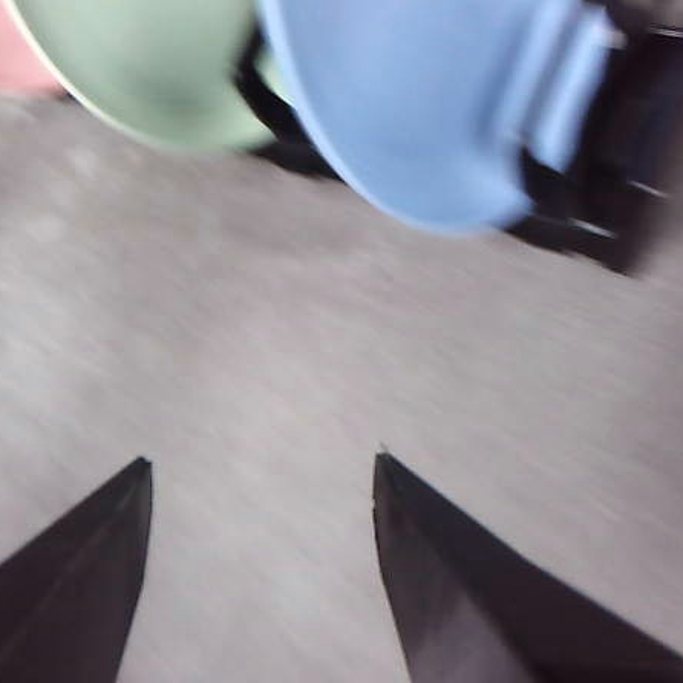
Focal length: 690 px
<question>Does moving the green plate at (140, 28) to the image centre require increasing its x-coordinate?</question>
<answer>yes</answer>
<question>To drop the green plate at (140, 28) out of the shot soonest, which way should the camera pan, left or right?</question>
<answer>right</answer>
